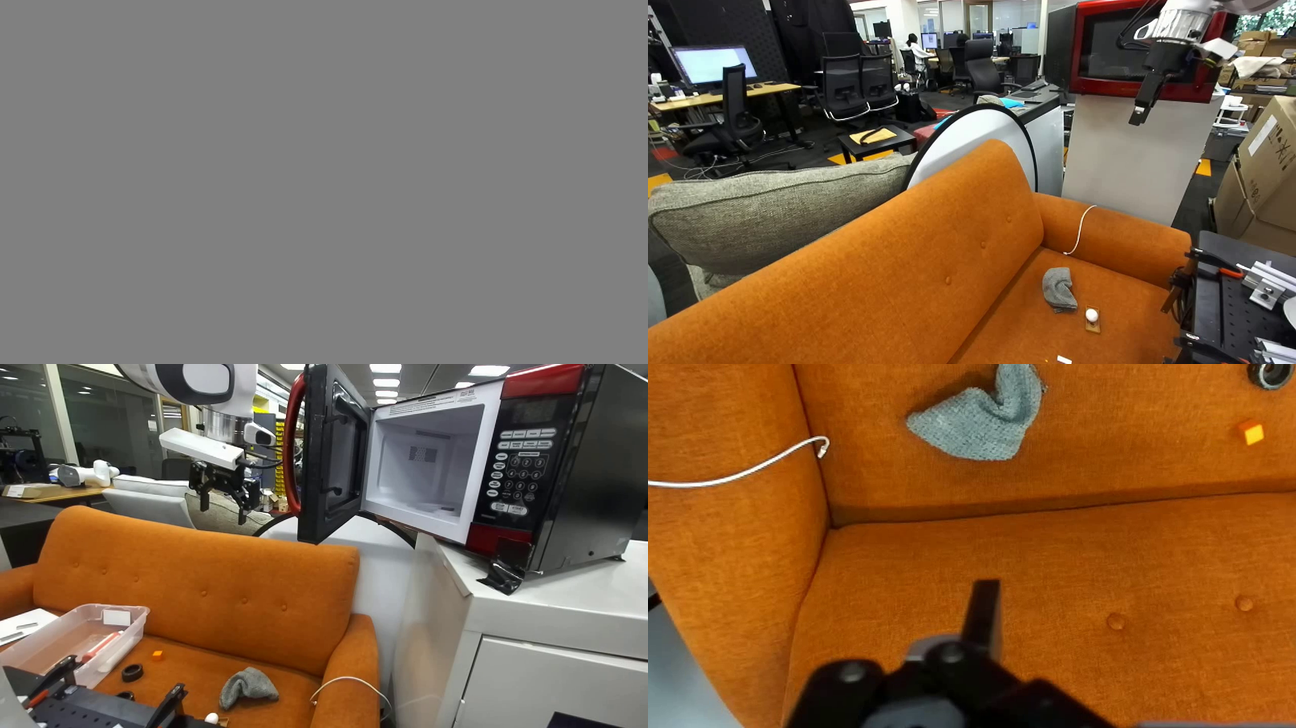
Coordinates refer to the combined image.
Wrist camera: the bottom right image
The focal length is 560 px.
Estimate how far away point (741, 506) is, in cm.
65.8
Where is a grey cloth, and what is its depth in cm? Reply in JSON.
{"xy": [992, 412], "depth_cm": 72.7}
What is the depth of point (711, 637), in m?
0.71
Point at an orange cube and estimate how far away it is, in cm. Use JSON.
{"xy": [1253, 432], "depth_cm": 85.8}
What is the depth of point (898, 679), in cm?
11.5
